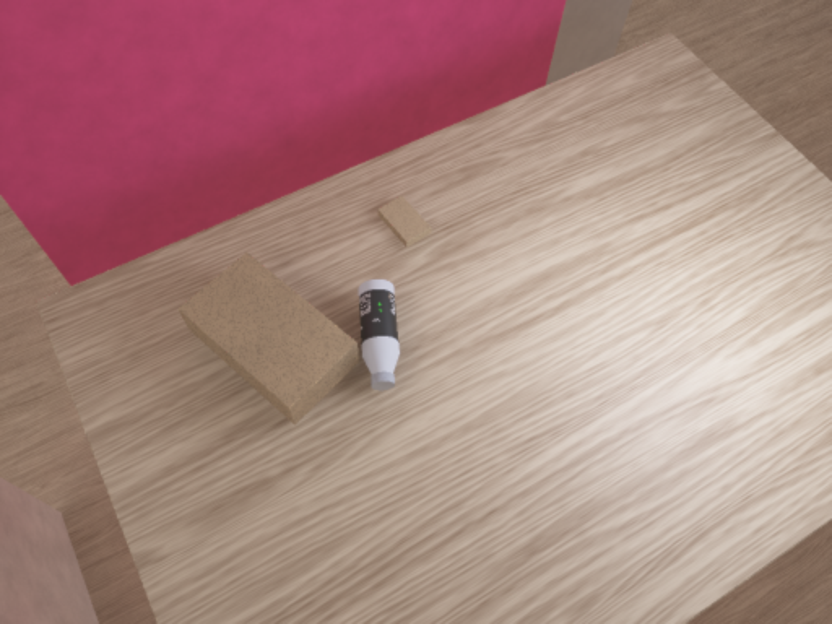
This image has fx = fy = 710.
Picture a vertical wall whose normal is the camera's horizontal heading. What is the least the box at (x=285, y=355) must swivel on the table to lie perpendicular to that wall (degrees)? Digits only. 52
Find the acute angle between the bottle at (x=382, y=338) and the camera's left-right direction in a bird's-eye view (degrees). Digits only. 85
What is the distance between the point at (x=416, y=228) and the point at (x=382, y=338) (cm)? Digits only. 21
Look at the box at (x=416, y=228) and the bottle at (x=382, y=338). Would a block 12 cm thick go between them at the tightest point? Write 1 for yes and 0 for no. 0
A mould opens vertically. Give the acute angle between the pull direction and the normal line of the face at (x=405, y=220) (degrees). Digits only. 0
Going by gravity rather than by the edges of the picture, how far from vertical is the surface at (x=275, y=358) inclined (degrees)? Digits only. 90
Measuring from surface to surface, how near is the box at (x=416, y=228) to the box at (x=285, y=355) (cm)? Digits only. 18
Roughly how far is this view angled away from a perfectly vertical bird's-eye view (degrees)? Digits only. 29
